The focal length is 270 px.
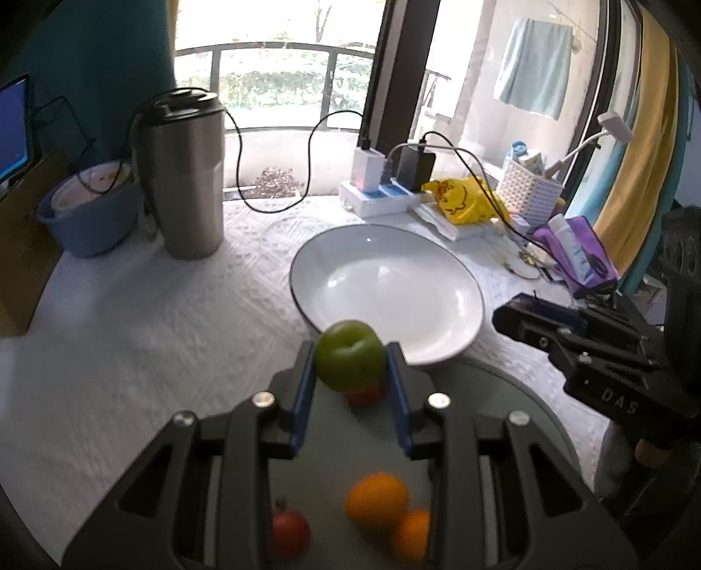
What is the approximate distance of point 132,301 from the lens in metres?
0.196

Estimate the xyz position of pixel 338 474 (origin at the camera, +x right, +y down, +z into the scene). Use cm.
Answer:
(-0.6, 11.8, 13.6)

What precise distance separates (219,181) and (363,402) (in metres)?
0.232

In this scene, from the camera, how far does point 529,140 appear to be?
53.40 inches

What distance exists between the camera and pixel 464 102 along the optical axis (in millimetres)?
1629

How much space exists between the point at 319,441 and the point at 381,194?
0.322 meters

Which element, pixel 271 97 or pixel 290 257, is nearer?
pixel 290 257

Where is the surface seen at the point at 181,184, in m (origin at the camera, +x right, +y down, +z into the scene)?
(-0.148, -0.086, 0.192)

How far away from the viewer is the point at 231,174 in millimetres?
1556

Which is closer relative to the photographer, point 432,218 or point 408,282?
point 408,282

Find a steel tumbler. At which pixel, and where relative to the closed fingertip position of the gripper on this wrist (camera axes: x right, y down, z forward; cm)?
[184,176], offset (-14.2, -12.8, 5.8)

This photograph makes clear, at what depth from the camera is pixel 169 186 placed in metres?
0.187

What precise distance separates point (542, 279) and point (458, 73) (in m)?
2.088

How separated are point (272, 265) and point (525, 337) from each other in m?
0.231

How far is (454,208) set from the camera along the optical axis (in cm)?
34.3

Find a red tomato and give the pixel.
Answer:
[290,533]

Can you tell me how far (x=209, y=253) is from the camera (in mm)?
259

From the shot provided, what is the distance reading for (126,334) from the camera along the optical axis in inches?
6.70

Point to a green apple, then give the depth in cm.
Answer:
(349, 354), 10.3 cm

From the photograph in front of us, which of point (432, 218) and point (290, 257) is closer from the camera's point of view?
point (290, 257)

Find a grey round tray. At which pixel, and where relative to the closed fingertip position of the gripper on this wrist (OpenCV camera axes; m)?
[333,439], offset (-0.009, 0.066, 0.022)
